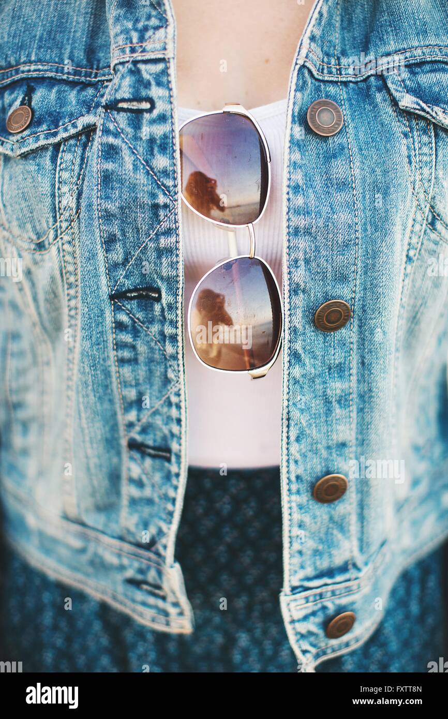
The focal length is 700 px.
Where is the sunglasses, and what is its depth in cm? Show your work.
Pixel: (239, 278)
Opposite edges: (222, 110), (241, 371)
Size in pixels = sqrt((241 - 222)**2 + (371 - 110)**2) = 262 px
Actual size ~ 13.0 cm
Distance = focal length * actual size / size in pixels = 700 * 13.0 / 262 = 34.7 cm
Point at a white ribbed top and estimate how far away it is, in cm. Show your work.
Pixel: (224, 396)
Opposite edges: (229, 468), (255, 108)
Size in pixels = sqrt((255 - 229)**2 + (468 - 108)**2) = 361 px
Actual size ~ 20.1 cm
Distance = focal length * actual size / size in pixels = 700 * 20.1 / 361 = 39.0 cm
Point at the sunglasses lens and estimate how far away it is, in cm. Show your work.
Pixel: (236, 315)
Opposite edges: (228, 369), (244, 256)
Size in pixels = sqrt((244 - 228)**2 + (369 - 256)**2) = 114 px
Actual size ~ 5.7 cm
Distance = focal length * actual size / size in pixels = 700 * 5.7 / 114 = 35.0 cm
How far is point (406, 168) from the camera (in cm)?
34.1
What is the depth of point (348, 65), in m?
0.348
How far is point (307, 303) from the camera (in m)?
0.345
